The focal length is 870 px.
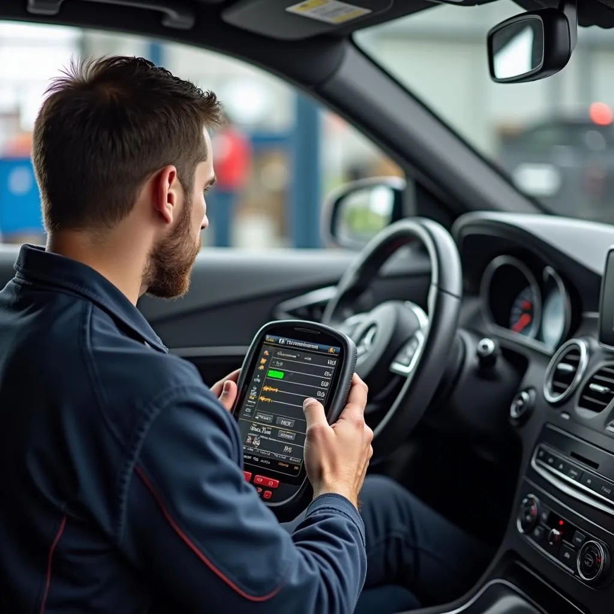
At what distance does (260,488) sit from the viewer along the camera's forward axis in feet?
4.56

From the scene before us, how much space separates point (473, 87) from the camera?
444 inches

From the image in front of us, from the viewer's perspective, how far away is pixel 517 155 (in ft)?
35.2

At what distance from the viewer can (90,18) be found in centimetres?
200

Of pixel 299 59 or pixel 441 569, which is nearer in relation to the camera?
pixel 441 569

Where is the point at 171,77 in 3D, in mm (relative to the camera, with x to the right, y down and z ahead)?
(-180, -306, 1162)

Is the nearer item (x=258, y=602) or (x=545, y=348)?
(x=258, y=602)

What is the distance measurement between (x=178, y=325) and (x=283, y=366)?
1060 millimetres

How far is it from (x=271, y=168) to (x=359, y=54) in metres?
7.25

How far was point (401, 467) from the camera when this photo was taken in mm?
2273

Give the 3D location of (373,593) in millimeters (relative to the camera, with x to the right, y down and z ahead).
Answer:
(132, 573, 1742)

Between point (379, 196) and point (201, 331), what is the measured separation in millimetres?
711

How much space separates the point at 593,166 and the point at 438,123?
320 inches

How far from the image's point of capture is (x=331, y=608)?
102cm

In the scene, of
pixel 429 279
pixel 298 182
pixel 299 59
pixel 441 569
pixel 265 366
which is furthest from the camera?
pixel 298 182

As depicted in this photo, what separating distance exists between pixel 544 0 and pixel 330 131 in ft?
23.5

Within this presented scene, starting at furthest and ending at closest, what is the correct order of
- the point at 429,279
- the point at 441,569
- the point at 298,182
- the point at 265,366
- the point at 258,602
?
the point at 298,182 → the point at 429,279 → the point at 441,569 → the point at 265,366 → the point at 258,602

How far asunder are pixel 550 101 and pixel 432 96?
164 cm

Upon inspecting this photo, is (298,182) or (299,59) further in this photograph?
(298,182)

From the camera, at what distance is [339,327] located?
7.04 ft

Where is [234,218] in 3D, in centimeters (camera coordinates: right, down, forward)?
(-75, -92, 908)

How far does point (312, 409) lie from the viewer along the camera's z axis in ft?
4.09

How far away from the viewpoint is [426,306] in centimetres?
262
